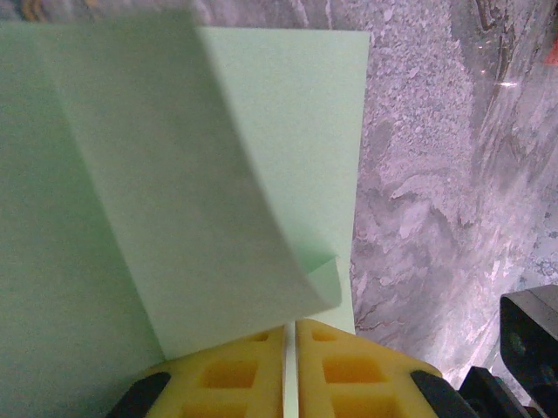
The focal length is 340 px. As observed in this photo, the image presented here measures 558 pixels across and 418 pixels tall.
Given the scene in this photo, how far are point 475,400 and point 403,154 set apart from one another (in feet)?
0.460

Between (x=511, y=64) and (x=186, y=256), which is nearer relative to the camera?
(x=186, y=256)

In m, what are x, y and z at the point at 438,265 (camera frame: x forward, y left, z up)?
(0.183, -0.083, -0.030)

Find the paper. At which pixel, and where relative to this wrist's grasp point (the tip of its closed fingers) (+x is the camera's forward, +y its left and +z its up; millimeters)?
[175,175], offset (-38, 19, 40)

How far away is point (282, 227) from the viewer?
0.078 meters

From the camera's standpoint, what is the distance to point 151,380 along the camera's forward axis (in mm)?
61

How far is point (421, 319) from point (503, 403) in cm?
5.1

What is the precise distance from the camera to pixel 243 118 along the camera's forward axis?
6.2 cm

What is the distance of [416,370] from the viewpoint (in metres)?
0.062

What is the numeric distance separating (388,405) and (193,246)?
0.043 metres

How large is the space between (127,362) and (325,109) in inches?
2.56

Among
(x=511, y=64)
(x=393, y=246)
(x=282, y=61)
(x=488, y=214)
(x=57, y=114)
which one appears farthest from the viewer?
(x=488, y=214)

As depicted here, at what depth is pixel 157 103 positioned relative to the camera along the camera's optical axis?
0.164 feet

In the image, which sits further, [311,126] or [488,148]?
[488,148]

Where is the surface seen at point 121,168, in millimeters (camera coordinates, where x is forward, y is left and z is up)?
(50, 24, 6)

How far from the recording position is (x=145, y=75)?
0.156 feet

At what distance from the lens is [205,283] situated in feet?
0.213

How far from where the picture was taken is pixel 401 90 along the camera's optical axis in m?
0.100
